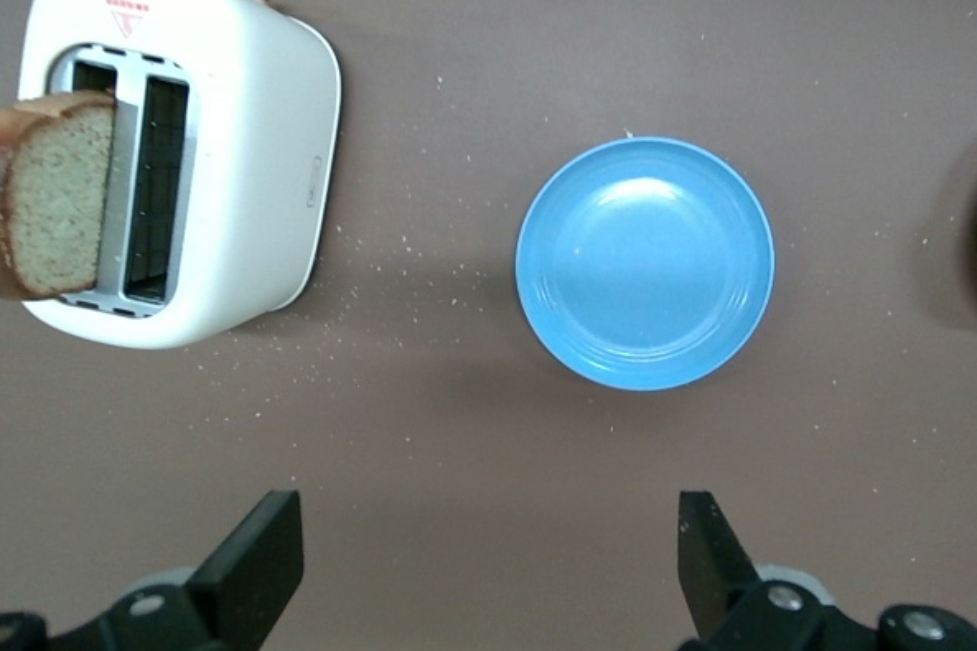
**Estimate from the photo: is the bread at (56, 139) within 20 centimeters of the gripper's fingertips in a straight line? Yes or no?**
No.

**Seen from the wrist camera, is moving the blue plate at (646, 259) toward the toaster a move to the right or to the left?**
left

**On screen, relative to the blue plate at (646, 259), is the toaster up or down?**
up

**Answer farther or closer: relative to the camera, which way must the bread move to reach the blue plate at (646, 259)?**
farther

**How does the blue plate at (646, 259) compare with the toaster in distance from the camera? Answer farther or closer.**
farther

